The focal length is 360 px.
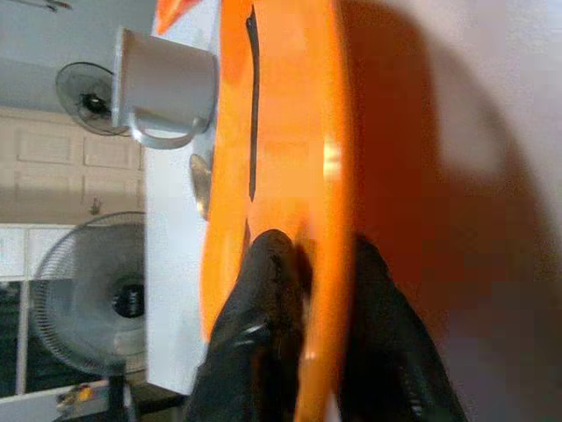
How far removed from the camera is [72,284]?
2.769ft

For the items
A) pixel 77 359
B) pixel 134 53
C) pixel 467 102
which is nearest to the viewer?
pixel 467 102

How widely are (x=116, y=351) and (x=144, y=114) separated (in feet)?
2.565

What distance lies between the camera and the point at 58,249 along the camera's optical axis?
0.833 m

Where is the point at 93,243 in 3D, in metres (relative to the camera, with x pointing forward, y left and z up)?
(0.852, 0.454, -0.084)

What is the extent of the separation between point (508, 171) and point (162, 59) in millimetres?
294

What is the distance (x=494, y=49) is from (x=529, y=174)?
33mm

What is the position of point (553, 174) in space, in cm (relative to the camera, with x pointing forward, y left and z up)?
(7.7, -5.9, 0.7)

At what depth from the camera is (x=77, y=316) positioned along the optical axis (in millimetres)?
852

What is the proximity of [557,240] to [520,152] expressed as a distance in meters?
0.022

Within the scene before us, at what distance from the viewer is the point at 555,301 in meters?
0.075

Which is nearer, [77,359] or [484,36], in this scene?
[484,36]

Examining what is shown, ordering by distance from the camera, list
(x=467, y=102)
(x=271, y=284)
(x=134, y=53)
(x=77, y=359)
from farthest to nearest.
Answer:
(x=77, y=359)
(x=134, y=53)
(x=467, y=102)
(x=271, y=284)

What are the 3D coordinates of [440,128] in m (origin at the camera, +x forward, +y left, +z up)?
(0.100, -0.045, 0.023)

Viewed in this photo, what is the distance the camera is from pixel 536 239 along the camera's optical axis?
79 millimetres

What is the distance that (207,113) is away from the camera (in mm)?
335

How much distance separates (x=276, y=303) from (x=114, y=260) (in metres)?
0.905

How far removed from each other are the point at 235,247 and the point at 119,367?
0.852 meters

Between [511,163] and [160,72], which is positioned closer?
[511,163]

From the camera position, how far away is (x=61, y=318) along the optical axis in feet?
2.752

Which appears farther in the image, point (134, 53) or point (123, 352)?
point (123, 352)

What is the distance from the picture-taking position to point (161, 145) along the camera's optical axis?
0.309m

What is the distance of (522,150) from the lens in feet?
0.271
